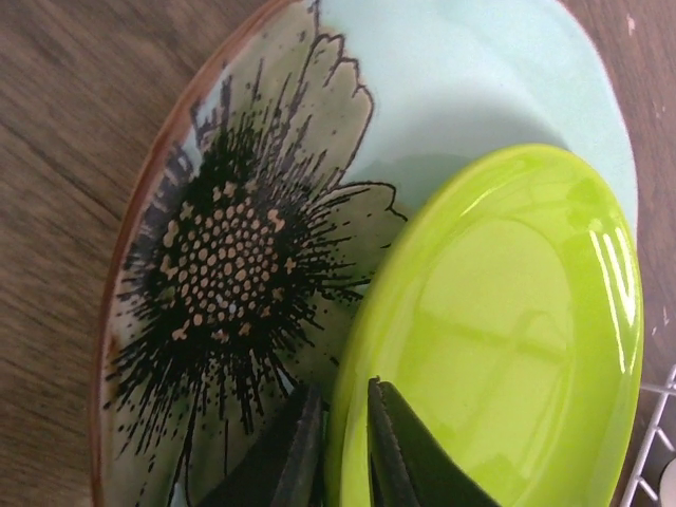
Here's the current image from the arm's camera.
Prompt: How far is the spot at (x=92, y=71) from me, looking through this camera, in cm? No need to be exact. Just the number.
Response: 7

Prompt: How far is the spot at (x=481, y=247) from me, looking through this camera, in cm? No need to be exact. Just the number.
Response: 13

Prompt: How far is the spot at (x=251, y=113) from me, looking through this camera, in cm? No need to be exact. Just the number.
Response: 9

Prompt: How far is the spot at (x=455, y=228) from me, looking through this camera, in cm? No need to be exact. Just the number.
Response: 12

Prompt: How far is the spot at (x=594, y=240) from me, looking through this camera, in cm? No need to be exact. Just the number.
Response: 16

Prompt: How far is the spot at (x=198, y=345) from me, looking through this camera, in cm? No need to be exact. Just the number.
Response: 9

